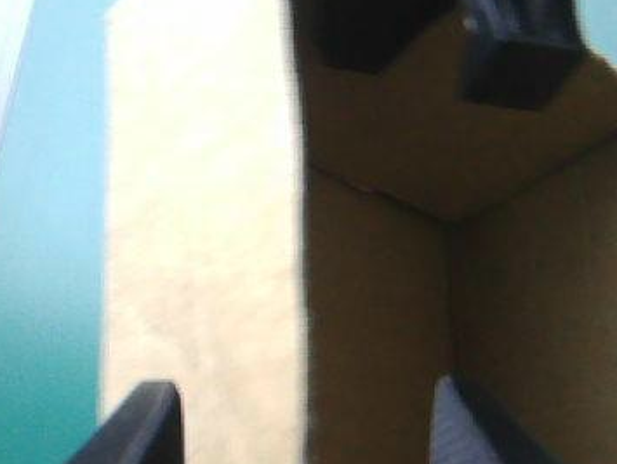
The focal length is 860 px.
the point at (x=447, y=461) observed depth:
11.0cm
measured depth of the point at (x=494, y=421):
10.5cm
depth reading for the point at (x=61, y=344):
58.2cm
real distance the point at (x=21, y=341) to the point at (x=494, y=421):
56.1cm
